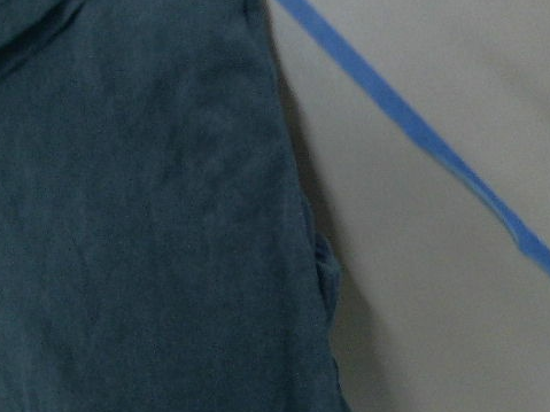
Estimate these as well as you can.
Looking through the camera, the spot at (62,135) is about 259mm away.
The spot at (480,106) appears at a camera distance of 229mm.
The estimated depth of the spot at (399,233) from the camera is 237mm.
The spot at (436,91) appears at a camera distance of 234mm.
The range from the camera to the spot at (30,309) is 257mm.
